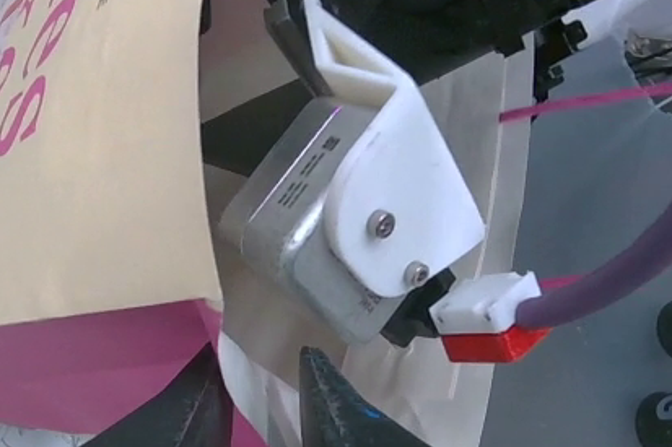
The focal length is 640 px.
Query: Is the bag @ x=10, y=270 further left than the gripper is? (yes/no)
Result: Yes.
